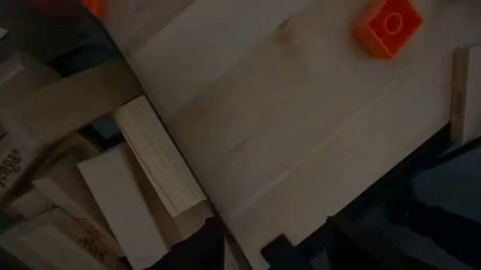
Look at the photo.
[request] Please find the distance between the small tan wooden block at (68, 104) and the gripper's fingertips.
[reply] 12.5 centimeters
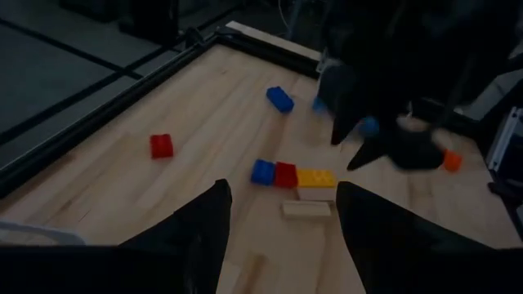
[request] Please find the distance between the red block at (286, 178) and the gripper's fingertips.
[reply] 30.1 centimeters
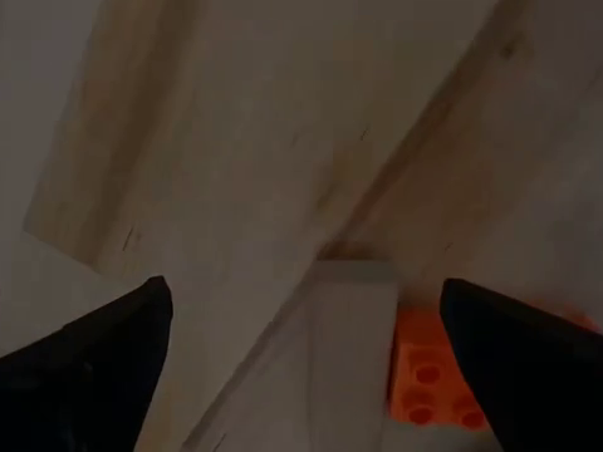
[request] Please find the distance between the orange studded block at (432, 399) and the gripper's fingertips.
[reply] 5.6 centimeters
